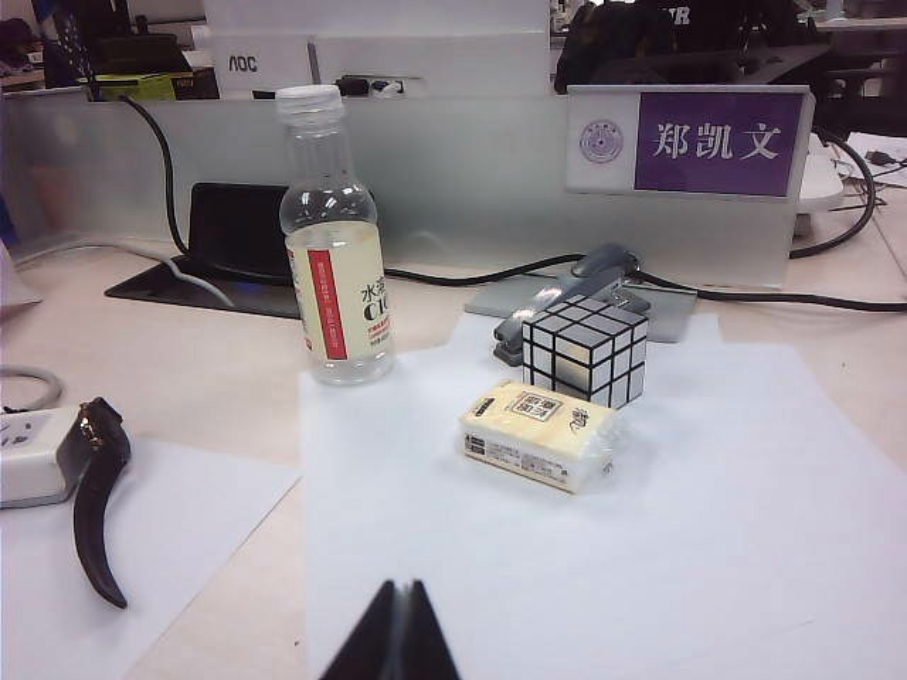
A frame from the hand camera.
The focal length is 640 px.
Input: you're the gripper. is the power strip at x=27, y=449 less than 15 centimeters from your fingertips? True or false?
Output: false
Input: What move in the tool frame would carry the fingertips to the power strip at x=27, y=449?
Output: Measured from the fingertips in the end effector's frame, the power strip at x=27, y=449 lies 24.2 centimeters to the left, 16.4 centimeters down and 21.2 centimeters forward.
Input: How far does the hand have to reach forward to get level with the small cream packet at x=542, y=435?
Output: 21.4 centimeters or so.
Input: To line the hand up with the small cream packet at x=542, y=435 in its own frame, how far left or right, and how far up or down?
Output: It's 4.9 centimeters to the right and 15.0 centimeters down in the gripper's frame.
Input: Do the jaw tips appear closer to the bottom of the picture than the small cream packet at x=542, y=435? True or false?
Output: True.
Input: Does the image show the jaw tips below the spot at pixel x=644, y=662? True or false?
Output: False.
